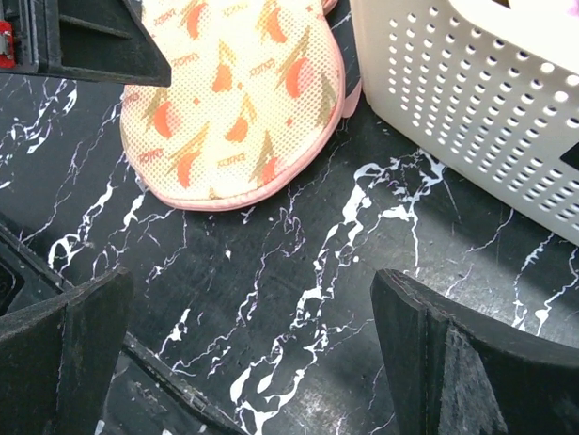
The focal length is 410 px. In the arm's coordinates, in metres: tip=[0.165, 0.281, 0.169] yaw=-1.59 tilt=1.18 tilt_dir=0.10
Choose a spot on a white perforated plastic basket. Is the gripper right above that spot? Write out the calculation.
White perforated plastic basket: pixel (509, 99)
Spot straight below the gripper: (319, 312)
Gap right in the picture ≈ 0.108 m
Gap up in the picture ≈ 0.081 m
Picture right, in the arm's axes = (cos(yaw), sin(yaw)) = (cos(-1.59), sin(-1.59)) = (-0.019, -1.000)
Picture up, in the arm's axes = (-sin(yaw), cos(yaw)) = (1.000, -0.019)
Move = gap right × picture right + gap up × picture up = 0.108 × (-0.019, -1.000) + 0.081 × (1.000, -0.019) = (0.079, -0.110) m
Goal = tip + move = (0.165, 0.281) + (0.079, -0.110) = (0.244, 0.171) m
Distance to move = √(0.079² + (-0.110)²) = 0.135 m
Lined up (within 0.02 m)? 0.135 ≥ 0.02, so no
